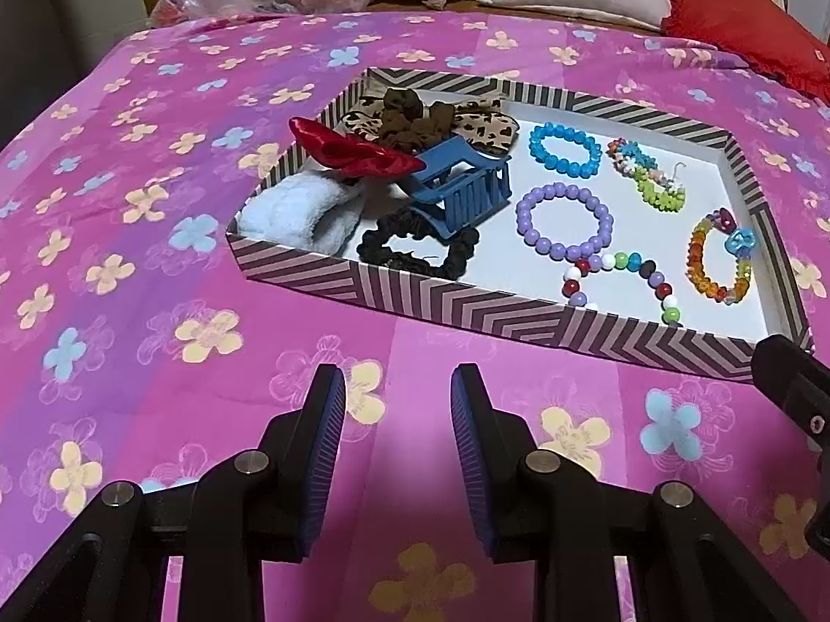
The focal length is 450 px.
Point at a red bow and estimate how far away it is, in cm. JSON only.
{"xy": [356, 152], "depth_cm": 24.4}
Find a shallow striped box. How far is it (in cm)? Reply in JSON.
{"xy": [473, 316], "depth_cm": 21.5}
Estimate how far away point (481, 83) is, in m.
0.356
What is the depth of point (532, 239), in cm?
26.1
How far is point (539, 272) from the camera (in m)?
0.249
